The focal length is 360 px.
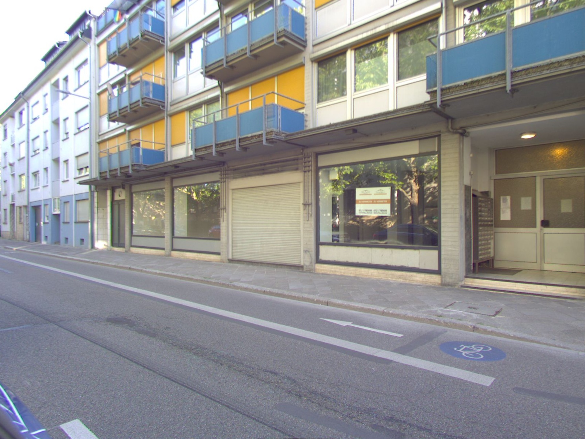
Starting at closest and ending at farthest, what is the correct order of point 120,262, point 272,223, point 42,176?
point 272,223 < point 120,262 < point 42,176

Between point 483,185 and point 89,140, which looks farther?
point 89,140

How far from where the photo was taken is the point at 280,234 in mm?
11439

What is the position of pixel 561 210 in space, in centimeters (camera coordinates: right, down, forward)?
(634, -21, 853)

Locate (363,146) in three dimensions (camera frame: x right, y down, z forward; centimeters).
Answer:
(185, -184, 941)

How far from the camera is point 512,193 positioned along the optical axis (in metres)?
9.21

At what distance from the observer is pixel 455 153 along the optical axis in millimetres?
7765

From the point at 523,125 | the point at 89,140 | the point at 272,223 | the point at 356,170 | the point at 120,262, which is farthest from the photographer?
the point at 89,140

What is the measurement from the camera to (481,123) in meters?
7.41

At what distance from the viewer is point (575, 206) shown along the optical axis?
8.36m

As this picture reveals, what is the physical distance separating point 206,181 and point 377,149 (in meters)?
7.36

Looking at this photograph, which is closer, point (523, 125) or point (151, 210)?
point (523, 125)

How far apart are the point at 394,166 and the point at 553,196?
3.80 meters

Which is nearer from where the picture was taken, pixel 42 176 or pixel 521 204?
pixel 521 204

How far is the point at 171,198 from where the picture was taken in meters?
15.8

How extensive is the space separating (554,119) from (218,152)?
8.53m

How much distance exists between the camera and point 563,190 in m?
8.50

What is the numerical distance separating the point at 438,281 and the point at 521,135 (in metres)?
3.75

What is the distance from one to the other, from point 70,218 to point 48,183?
227 inches

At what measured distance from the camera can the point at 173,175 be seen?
15399 mm

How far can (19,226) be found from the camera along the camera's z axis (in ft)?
112

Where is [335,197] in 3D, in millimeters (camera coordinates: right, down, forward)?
(1412, -686, 11806)

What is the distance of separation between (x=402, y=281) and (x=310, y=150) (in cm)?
437
